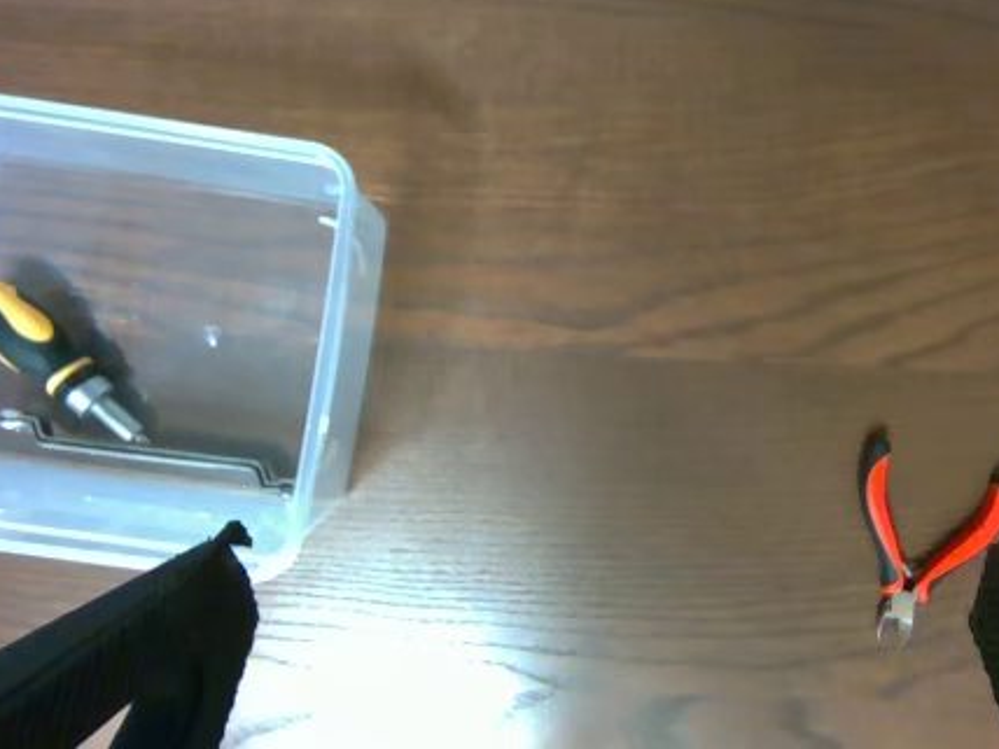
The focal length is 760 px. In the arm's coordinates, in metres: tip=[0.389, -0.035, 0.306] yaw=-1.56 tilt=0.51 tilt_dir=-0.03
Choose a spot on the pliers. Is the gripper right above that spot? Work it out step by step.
Pliers: at (906, 584)
Where the gripper would land: (595, 436)
Error right in the picture ≈ 0.168 m
Error up in the picture ≈ -0.079 m
Picture right, in the arm's axes = (cos(yaw), sin(yaw)) = (cos(-1.56), sin(-1.56)) = (0.011, -1.000)
Picture up, in the arm's axes = (-sin(yaw), cos(yaw)) = (1.000, 0.011)
Move = error right × picture right + error up × picture up = 0.168 × (0.011, -1.000) + (-0.079) × (1.000, 0.011) = (-0.077, -0.169) m
Target = tip + move = (0.389, -0.035) + (-0.077, -0.169) = (0.312, -0.204) m
Length of the move = √((-0.077)² + (-0.169)²) = 0.186 m
Lined up (within 0.02 m)? 0.186 ≥ 0.02, so no
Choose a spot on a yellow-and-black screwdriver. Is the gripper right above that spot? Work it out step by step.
Yellow-and-black screwdriver: at (24, 339)
Where the gripper would land: (595, 436)
Error right in the picture ≈ -0.286 m
Error up in the picture ≈ 0.049 m
Picture right, in the arm's axes = (cos(yaw), sin(yaw)) = (cos(-1.56), sin(-1.56)) = (0.011, -1.000)
Picture up, in the arm's axes = (-sin(yaw), cos(yaw)) = (1.000, 0.011)
Move = error right × picture right + error up × picture up = -0.286 × (0.011, -1.000) + 0.049 × (1.000, 0.011) = (0.046, 0.287) m
Target = tip + move = (0.389, -0.035) + (0.046, 0.287) = (0.435, 0.252) m
Length of the move = √(0.046² + 0.287²) = 0.291 m
Lined up (within 0.02 m)? 0.291 ≥ 0.02, so no
